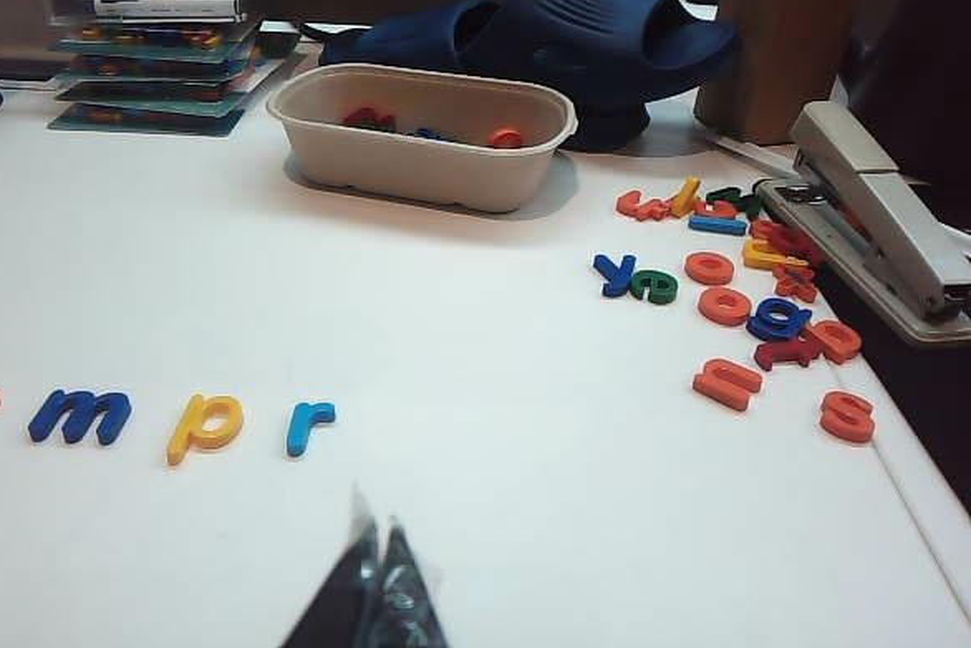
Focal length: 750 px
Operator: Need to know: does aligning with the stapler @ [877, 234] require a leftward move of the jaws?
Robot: no
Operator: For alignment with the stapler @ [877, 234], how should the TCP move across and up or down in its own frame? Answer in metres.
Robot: The sideways and vertical offset from the gripper's axis to the stapler @ [877, 234] is 0.217 m to the right and 0.111 m down.
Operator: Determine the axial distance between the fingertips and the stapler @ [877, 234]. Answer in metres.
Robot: Measured along the approach axis, the fingertips are short of the stapler @ [877, 234] by 0.270 m.
